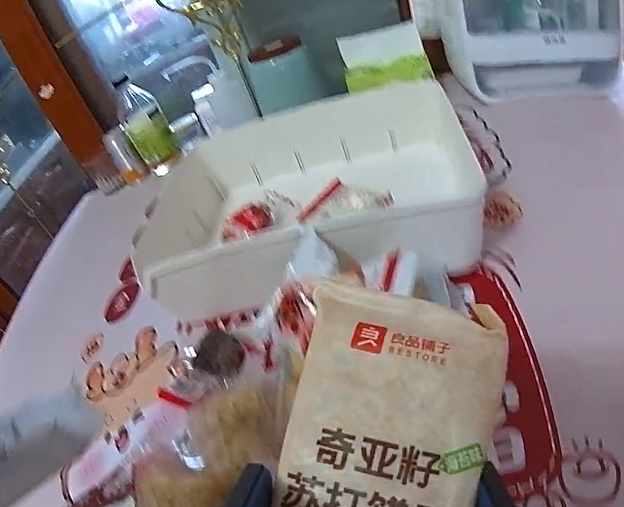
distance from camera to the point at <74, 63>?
692 millimetres

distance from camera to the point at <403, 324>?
115 millimetres

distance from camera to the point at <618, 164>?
399 millimetres

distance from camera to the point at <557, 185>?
398 millimetres

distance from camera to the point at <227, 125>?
695 millimetres

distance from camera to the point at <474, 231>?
314 millimetres

